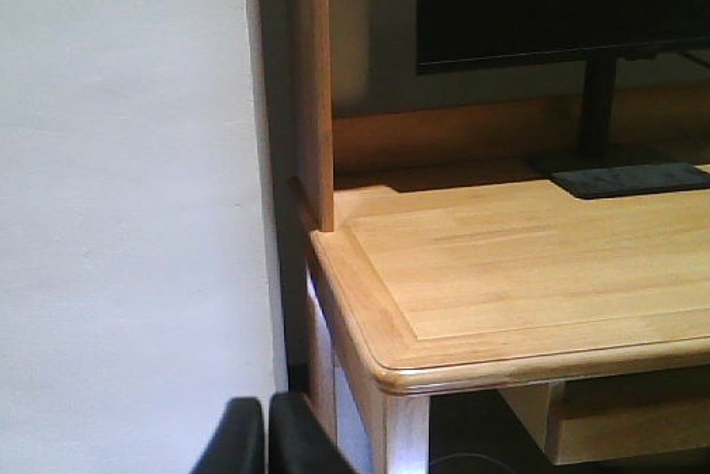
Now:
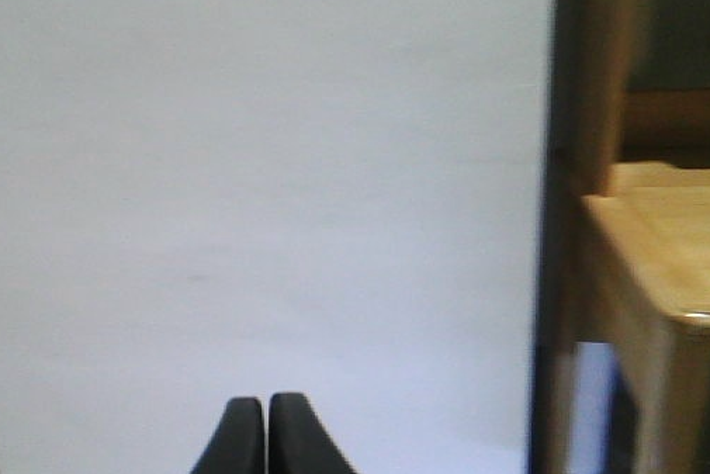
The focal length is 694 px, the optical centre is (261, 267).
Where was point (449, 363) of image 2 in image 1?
[200, 424]
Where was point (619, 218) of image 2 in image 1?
[339, 256]
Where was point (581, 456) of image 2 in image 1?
out of view
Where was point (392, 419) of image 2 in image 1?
out of view
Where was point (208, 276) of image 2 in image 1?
out of view
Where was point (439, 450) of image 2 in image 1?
out of view
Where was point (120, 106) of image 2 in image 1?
out of view
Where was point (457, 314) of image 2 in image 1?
[200, 371]
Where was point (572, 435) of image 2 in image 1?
hidden
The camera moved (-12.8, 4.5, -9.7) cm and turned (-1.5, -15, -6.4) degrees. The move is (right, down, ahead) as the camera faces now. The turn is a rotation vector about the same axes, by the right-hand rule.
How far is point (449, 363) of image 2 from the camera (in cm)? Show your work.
Same point in image 1: (200, 424)
Lens distortion: small
Corrected for the turn = (200, 424) rotated by (1.5, 15, 6.4) degrees = (366, 409)
Disparity in x = 366 − 449 = -83 px
Pixels from centre = 366 − 261 = 105 px
Depth = (focal length × move right − pixels from centre × move ahead) ÷ disparity = (694 × (-12.8) − 105 × (-9.7)) ÷ (-83) = (-8883.2 − (-1018.5)) ÷ (-83) = -7864.7 ÷ (-83) = 94.8 cm
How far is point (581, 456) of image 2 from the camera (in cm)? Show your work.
Same point in image 1: out of view, so can't triangulate
Depth by eye ≈ 123.4 cm
